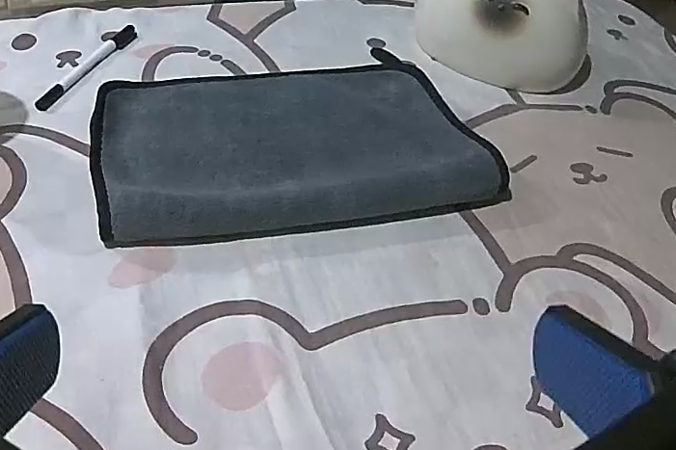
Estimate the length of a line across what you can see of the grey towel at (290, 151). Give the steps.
Physical size ≈ 29.8 cm
Edges: (91, 167), (480, 136)
Apparent size = √((480 − 91)² + (167 − 136)²) = 390 px
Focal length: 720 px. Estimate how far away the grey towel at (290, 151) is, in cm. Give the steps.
Distance from the camera = focal length × physical size / apparent size = 720 × 29.8 / 390 = 55.0 cm
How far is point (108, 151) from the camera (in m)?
0.526
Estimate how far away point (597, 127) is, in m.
0.633
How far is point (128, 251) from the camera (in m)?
0.460
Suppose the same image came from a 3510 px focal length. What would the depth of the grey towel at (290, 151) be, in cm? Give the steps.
Distance from the camera = focal length × physical size / apparent size = 3510 × 29.8 / 390 = 268.2 cm
